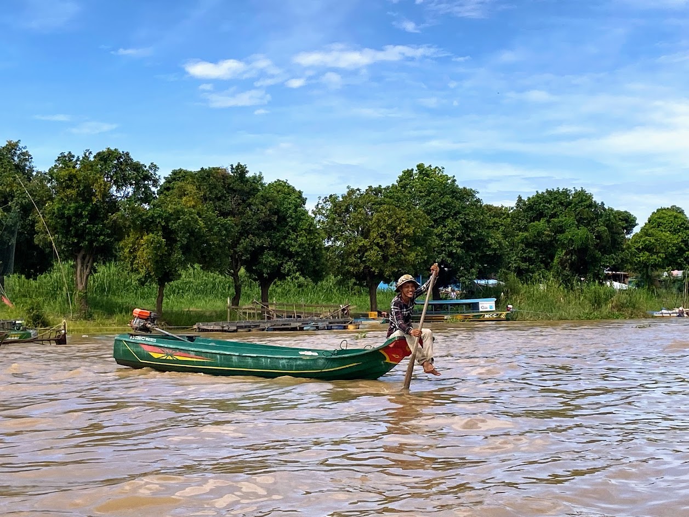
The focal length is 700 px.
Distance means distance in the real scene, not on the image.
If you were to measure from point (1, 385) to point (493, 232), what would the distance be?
104ft

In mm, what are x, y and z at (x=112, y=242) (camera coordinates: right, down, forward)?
(-9854, -674, 29828)

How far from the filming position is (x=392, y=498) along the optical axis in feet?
16.3

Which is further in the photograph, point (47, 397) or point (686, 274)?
point (686, 274)

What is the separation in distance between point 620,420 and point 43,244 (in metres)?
27.6

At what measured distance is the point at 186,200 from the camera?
32.5 meters

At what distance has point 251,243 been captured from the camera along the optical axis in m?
34.3

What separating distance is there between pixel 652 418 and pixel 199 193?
2898 centimetres

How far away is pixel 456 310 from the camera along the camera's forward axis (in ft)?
120

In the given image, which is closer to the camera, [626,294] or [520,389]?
[520,389]

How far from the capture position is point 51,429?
25.5ft

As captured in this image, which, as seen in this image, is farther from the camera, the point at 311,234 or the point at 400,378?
the point at 311,234

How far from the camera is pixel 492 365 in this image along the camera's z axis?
13.5 meters

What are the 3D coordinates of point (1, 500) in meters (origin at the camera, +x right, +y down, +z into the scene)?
(-2.42, 1.70, 4.96)

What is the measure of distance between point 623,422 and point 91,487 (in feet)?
18.0

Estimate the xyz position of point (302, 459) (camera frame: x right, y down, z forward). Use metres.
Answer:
(-0.36, 1.75, 6.13)

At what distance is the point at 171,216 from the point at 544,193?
23556 mm

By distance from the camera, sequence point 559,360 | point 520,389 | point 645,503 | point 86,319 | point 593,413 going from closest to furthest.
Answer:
point 645,503, point 593,413, point 520,389, point 559,360, point 86,319

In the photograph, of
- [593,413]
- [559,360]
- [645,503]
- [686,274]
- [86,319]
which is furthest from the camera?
[686,274]

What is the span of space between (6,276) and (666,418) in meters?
26.3

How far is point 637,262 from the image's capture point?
151 feet

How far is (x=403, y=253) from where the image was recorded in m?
34.5

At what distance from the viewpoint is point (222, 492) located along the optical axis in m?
5.12
